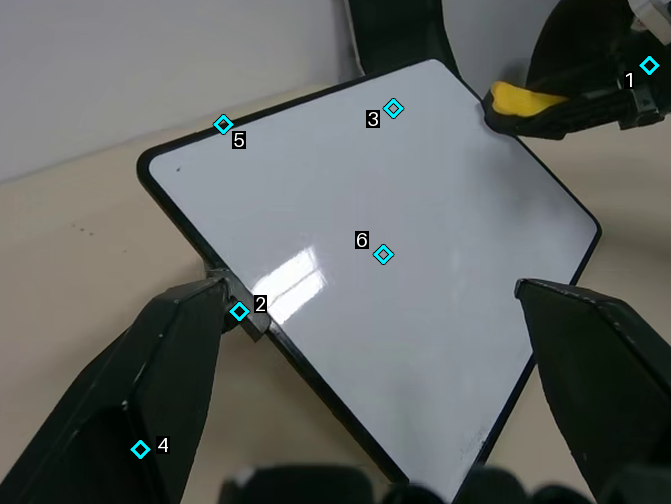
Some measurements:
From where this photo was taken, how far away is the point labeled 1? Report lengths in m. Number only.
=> 0.27
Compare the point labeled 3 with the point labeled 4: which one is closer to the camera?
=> point labeled 4
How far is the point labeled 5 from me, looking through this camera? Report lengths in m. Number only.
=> 0.21
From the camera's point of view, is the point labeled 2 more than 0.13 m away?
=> yes
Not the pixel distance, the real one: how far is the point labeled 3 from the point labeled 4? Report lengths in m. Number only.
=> 0.26
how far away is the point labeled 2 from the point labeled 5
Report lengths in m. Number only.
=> 0.10
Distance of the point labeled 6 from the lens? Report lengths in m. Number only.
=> 0.22
